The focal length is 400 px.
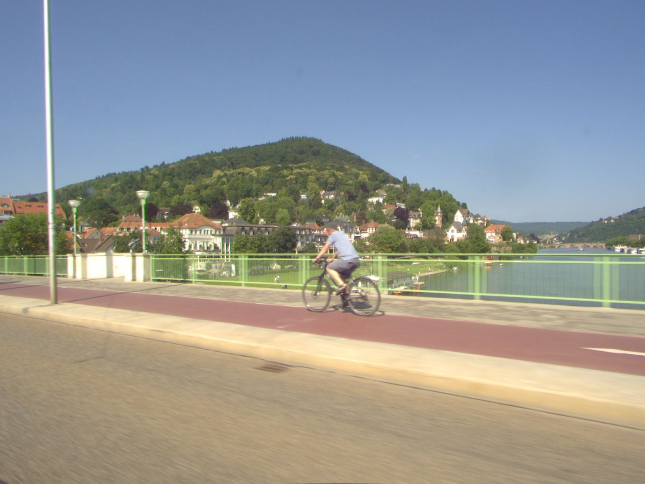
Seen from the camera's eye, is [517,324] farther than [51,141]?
No

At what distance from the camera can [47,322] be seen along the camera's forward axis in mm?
8777

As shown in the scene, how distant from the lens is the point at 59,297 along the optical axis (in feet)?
37.9

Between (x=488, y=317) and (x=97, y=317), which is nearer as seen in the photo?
(x=488, y=317)

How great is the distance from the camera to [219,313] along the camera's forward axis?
8242 millimetres

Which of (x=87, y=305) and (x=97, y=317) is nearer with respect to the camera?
(x=97, y=317)

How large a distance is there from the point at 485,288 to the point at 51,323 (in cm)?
953

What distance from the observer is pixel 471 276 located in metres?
9.10

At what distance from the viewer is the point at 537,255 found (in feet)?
27.3

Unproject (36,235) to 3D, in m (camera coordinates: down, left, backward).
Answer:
(-1.18, 53.86, -76.45)

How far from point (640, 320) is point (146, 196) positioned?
15955 millimetres

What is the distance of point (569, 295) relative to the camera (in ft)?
26.5

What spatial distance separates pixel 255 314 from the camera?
26.3ft

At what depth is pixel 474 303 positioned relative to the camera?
28.7 feet

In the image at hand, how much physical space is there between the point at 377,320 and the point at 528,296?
3659mm

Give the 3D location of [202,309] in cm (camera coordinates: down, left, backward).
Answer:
(144, 266, -894)

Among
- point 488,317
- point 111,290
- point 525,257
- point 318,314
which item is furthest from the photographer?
point 111,290

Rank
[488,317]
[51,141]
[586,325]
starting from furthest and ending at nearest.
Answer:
[51,141]
[488,317]
[586,325]

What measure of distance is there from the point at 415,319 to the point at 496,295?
2.82 meters

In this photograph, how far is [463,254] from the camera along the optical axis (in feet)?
30.2

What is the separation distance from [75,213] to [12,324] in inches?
466

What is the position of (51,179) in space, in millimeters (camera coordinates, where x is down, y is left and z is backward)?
(-1527, 6863, -10309)

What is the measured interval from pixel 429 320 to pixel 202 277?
9.61 metres
